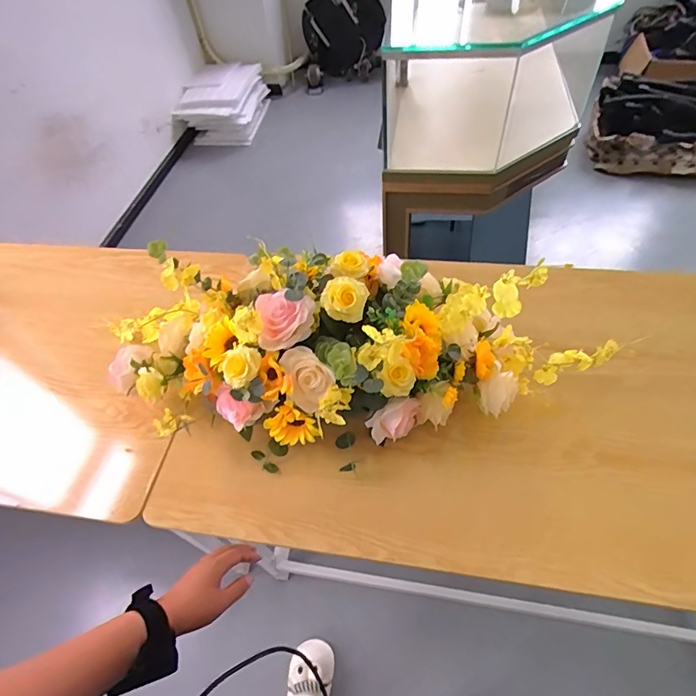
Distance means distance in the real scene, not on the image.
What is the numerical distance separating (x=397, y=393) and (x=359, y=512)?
0.632ft

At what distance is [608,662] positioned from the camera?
1163 mm

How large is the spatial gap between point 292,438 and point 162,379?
0.22 metres

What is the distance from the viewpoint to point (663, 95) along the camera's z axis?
210.0 centimetres

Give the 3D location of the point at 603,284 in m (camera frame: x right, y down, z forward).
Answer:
(0.493, -0.122, 0.852)

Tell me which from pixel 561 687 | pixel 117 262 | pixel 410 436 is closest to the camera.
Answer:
pixel 410 436

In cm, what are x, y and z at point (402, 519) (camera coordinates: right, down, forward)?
(7.8, 24.6, 63.4)

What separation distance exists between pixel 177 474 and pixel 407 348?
0.41 metres

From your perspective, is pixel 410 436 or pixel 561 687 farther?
pixel 561 687

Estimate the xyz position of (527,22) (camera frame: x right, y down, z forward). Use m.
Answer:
(0.761, -1.378, 1.870)

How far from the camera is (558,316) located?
0.84m

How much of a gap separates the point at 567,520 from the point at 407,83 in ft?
4.70

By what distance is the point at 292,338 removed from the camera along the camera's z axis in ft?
1.96

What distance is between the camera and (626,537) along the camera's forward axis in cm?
58.8

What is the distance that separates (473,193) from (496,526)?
947mm

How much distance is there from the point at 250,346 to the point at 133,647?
0.35 meters

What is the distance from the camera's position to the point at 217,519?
645 millimetres

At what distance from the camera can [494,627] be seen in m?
1.04

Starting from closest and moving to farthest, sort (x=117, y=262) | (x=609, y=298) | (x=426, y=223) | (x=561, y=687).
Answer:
(x=609, y=298), (x=117, y=262), (x=561, y=687), (x=426, y=223)

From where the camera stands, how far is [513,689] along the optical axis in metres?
1.21

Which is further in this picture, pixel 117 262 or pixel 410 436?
pixel 117 262

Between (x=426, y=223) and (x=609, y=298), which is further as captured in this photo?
(x=426, y=223)

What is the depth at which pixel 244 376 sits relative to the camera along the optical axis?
1.889ft
